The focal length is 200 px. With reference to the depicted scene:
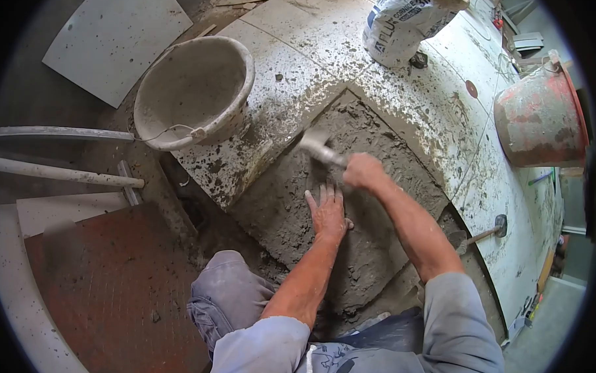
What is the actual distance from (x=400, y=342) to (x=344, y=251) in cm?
29.9

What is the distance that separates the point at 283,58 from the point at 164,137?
16.33 inches

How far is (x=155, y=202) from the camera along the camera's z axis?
1.836 ft

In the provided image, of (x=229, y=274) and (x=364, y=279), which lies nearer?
(x=229, y=274)

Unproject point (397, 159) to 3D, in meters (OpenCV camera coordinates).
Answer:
(0.295, -0.081, 0.545)

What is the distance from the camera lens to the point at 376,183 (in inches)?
14.75

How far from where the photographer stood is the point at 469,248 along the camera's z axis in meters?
0.588

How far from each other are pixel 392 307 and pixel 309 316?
0.499m

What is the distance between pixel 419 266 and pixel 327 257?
0.176m

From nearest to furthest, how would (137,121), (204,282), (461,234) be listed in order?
(204,282) < (137,121) < (461,234)

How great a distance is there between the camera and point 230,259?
27.4cm

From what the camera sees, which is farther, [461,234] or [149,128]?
[461,234]

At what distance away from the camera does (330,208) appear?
1.540ft

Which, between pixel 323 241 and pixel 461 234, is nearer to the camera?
pixel 323 241

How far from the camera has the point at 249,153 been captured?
52.5 centimetres

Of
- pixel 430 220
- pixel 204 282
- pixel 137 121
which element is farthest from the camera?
pixel 137 121

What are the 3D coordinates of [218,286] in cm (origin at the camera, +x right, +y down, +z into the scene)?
(-10.9, 13.6, 23.8)

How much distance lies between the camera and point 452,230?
58.3cm

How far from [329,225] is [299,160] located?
0.634ft

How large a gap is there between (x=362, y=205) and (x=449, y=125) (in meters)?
0.449

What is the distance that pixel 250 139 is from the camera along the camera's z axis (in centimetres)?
52.6

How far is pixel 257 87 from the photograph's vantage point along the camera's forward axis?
53.0 cm

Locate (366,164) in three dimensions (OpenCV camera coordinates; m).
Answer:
(0.143, -0.047, 0.409)
